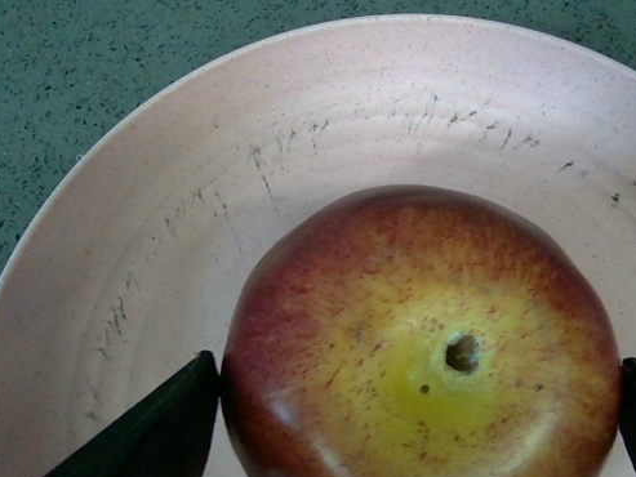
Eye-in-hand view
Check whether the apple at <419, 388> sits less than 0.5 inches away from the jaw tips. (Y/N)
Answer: N
